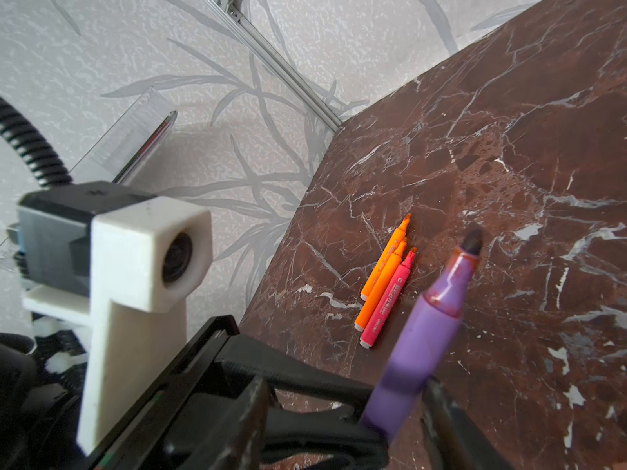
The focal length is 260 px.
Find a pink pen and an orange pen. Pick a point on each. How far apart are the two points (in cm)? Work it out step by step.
Pink pen: at (394, 289), depth ≈ 30.6 cm
Orange pen: at (396, 257), depth ≈ 32.8 cm
Gap across the image ≈ 3.4 cm
Depth gap = 32.8 - 30.6 = 2.2 cm
Total distance = √(gap across the image² + depth gap²) = √(3.4² + 2.2²) = 4.0 cm
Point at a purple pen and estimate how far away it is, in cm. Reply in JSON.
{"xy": [433, 325], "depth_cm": 8.6}
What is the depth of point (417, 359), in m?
0.091
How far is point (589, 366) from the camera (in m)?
0.170
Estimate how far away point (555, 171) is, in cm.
24.8
